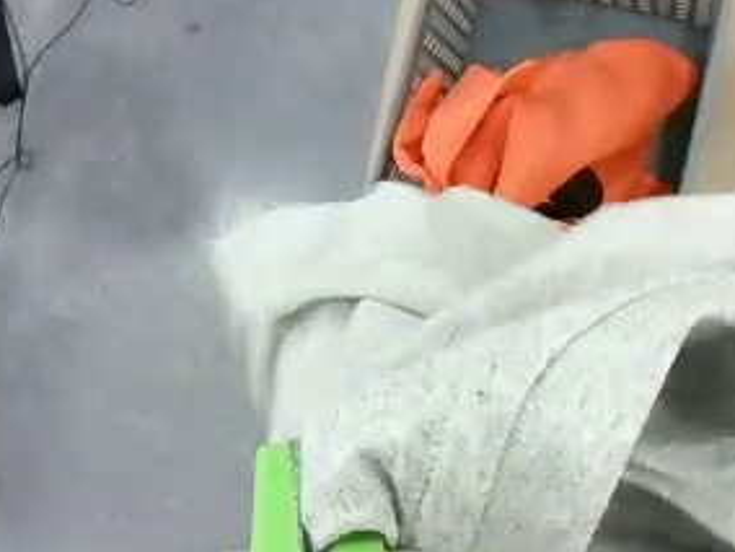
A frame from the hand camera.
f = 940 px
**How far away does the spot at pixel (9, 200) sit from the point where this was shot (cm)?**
approx. 201.1 centimetres

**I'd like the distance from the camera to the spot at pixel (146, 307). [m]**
approx. 1.885 metres

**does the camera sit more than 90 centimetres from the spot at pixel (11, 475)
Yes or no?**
yes

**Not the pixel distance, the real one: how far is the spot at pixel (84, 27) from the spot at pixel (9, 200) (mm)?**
approx. 430 millimetres

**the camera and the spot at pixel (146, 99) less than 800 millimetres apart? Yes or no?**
no

